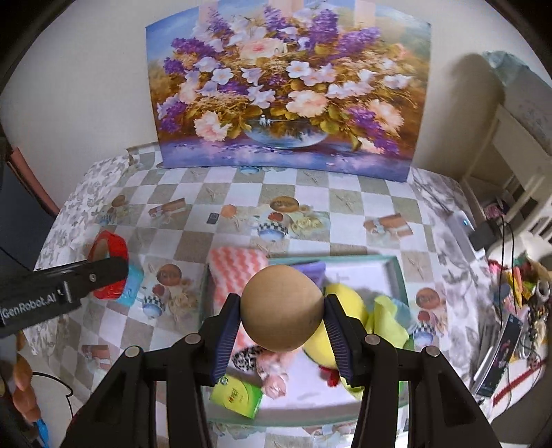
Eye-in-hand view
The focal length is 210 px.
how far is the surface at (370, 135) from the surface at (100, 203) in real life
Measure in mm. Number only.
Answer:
704
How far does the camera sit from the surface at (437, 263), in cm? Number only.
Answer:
32
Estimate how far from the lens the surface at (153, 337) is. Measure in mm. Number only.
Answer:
272
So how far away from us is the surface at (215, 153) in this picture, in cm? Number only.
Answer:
43
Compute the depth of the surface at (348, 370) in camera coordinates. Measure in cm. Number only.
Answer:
7
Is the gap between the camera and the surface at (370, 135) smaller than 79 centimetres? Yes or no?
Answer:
Yes.
